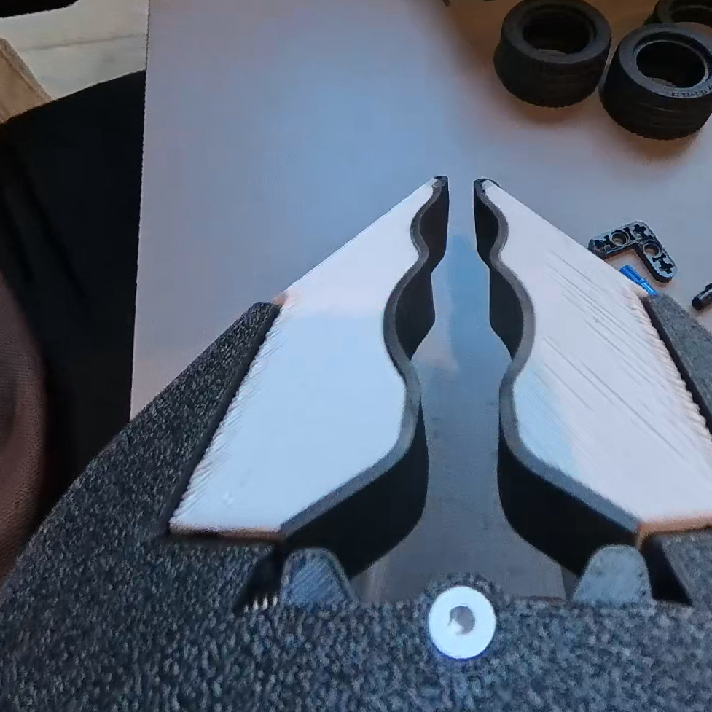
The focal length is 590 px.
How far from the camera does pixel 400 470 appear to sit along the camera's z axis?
0.241 ft

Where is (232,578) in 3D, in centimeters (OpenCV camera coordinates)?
(-1.1, 2.1, 6.7)

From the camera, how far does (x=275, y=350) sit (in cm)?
9.1

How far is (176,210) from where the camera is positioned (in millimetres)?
216

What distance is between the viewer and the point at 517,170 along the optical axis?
8.00 inches

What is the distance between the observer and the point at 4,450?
253mm

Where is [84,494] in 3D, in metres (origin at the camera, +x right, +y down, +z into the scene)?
(-0.029, 0.014, 0.077)

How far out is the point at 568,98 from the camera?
205 millimetres

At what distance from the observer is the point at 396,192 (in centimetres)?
20.7

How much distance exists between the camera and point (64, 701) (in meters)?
0.062

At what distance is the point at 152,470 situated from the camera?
0.256ft
